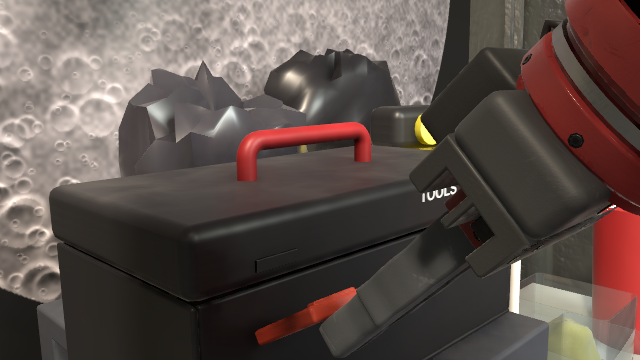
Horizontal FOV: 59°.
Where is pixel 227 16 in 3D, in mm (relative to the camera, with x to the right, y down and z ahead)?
(-154, -272, 947)

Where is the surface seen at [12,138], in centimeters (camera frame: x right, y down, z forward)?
(-40.3, -5.4, 74.5)

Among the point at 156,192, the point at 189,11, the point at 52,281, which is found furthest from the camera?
the point at 189,11

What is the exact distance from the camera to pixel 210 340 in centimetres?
27.8

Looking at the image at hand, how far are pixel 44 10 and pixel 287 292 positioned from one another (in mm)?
627

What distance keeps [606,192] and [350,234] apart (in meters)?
0.20

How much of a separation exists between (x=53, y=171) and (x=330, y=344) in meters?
0.66

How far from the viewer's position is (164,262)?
27.4 centimetres

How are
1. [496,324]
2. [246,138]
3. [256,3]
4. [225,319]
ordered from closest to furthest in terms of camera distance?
[225,319] < [246,138] < [496,324] < [256,3]

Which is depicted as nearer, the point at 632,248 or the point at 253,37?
the point at 253,37

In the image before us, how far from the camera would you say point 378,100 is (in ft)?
2.83

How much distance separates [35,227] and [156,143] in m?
0.38

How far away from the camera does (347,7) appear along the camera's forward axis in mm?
1149

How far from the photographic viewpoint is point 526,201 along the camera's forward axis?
0.15m

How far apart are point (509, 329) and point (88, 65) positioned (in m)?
0.66

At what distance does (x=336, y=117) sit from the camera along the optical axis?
817 millimetres

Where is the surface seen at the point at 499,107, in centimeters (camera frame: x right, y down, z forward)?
(4.8, -1.9, 15.1)

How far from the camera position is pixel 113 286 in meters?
0.33

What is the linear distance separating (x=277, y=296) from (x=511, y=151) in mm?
186

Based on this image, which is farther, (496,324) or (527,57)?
(496,324)

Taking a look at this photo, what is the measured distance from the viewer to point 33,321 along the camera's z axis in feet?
2.59

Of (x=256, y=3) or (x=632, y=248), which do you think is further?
(x=632, y=248)

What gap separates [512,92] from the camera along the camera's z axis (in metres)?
0.16
